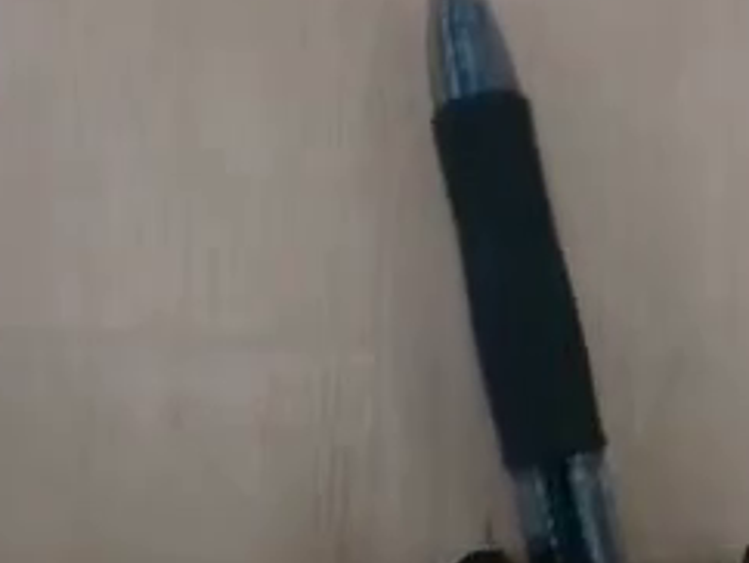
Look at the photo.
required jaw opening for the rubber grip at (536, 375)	10 mm
